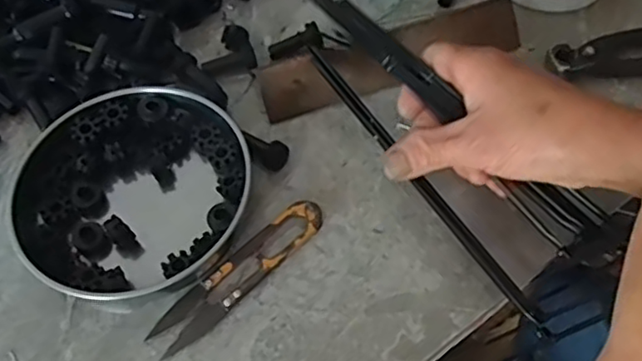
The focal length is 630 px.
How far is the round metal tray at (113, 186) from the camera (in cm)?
38.3
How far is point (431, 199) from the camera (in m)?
0.36
